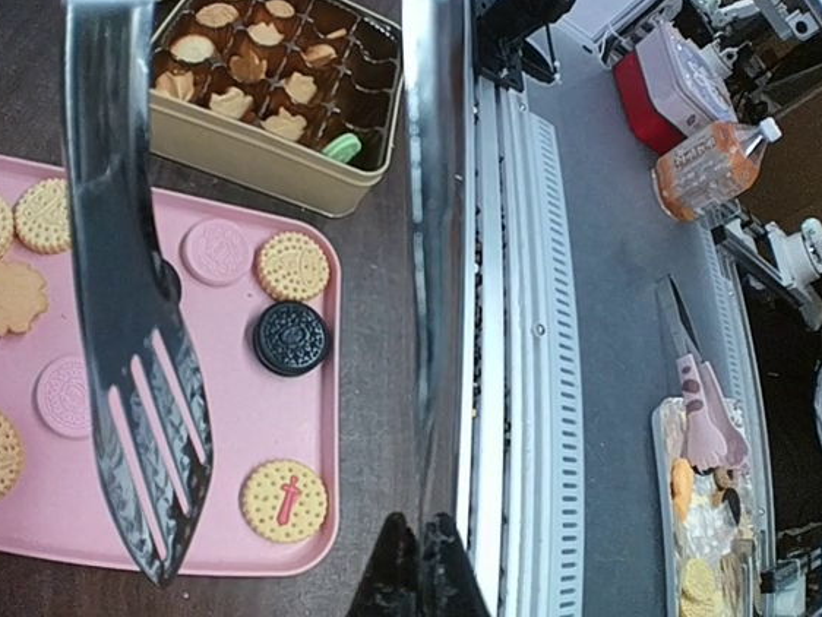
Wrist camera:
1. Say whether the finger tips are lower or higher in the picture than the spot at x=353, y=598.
higher
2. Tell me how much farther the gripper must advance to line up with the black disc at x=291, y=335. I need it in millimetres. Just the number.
184
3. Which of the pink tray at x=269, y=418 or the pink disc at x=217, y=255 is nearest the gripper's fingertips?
pink tray
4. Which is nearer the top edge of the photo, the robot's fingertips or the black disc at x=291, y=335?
the black disc at x=291, y=335
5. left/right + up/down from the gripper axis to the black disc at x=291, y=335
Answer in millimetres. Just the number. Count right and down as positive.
-75, 61
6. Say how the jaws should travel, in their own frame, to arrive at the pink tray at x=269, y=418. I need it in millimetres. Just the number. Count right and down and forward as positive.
-86, 98, 151
